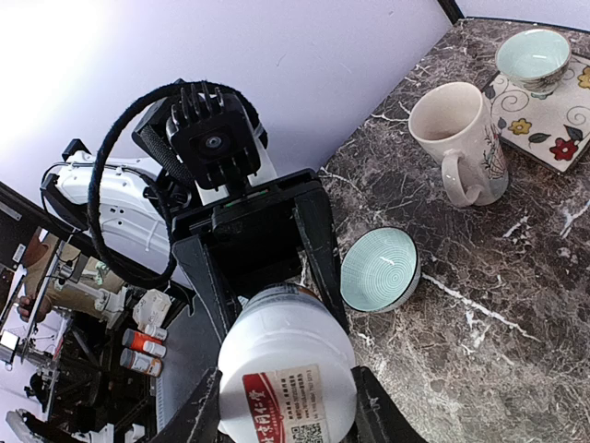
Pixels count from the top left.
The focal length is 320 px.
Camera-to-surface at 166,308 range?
87.7cm

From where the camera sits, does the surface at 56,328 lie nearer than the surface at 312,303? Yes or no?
no

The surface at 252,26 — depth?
53.9cm

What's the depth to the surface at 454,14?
58.8cm

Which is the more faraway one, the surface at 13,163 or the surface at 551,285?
the surface at 13,163

